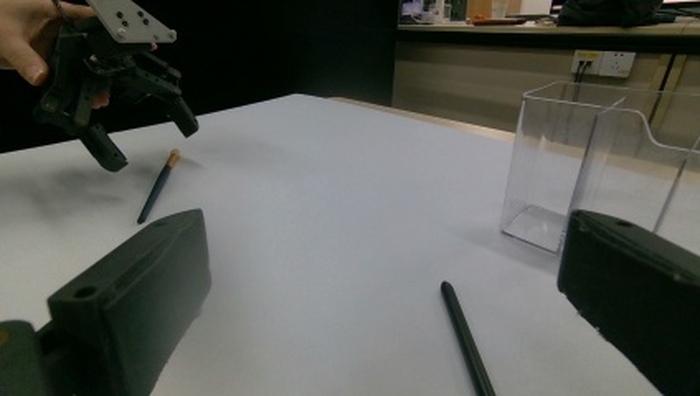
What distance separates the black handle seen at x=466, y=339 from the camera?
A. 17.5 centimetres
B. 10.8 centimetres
A. 17.5 centimetres
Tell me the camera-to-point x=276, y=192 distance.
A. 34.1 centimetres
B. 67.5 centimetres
A. 34.1 centimetres
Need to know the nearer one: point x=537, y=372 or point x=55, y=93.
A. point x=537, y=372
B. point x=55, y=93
A. point x=537, y=372
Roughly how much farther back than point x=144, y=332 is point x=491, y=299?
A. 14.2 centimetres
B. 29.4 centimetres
A. 14.2 centimetres
